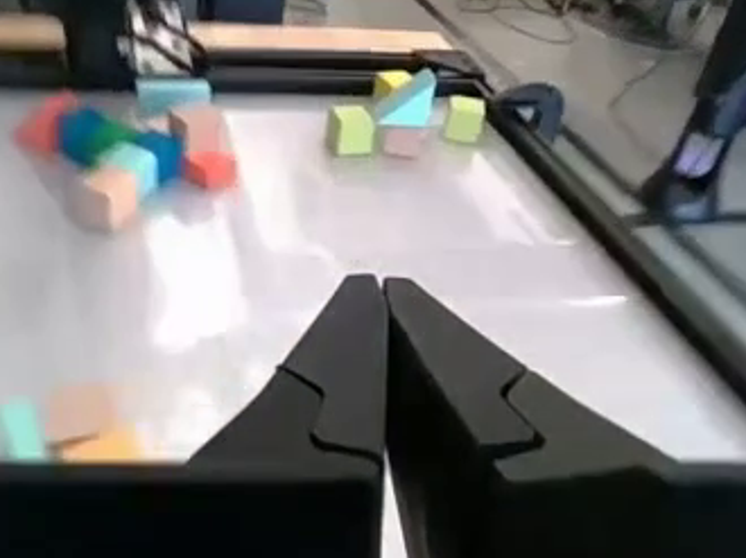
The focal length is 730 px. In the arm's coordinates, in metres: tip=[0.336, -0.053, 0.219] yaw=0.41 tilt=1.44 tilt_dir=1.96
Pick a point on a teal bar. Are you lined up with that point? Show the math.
Teal bar: pixel (19, 432)
Spot straight below the gripper: below the image
Offset right in the image: about -0.109 m
Offset up in the image: about 0.152 m
Image right, in the arm's axes = (cos(yaw), sin(yaw)) = (cos(0.41), sin(0.41)) = (0.917, 0.399)
Image up, in the arm's axes = (-sin(yaw), cos(yaw)) = (-0.399, 0.917)
Move = offset right * image right + offset up * image up = -0.109 * (0.917, 0.399) + 0.152 * (-0.399, 0.917) = (-0.161, 0.096) m
Target = tip + move = (0.336, -0.053) + (-0.161, 0.096) = (0.175, 0.043) m
Length of the move = sqrt((-0.161)^2 + 0.096^2) = 0.187 m
Lined up (within 0.02 m)? 0.187 >= 0.02, so no
